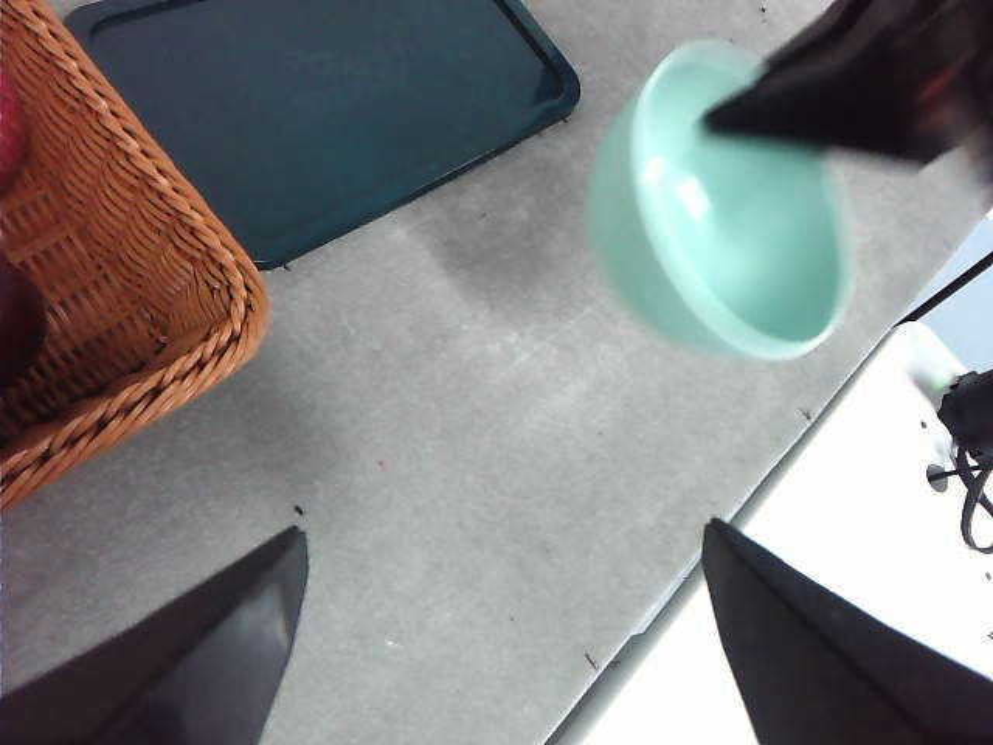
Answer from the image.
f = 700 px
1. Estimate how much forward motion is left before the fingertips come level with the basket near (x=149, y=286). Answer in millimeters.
197 mm
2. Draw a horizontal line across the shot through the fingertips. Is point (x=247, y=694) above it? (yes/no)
no
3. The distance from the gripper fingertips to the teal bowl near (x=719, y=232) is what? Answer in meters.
0.247 m
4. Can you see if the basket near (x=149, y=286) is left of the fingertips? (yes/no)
yes
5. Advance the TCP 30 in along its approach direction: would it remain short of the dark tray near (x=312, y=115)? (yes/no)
no
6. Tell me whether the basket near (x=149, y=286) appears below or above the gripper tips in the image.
above
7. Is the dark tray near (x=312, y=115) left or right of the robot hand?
left
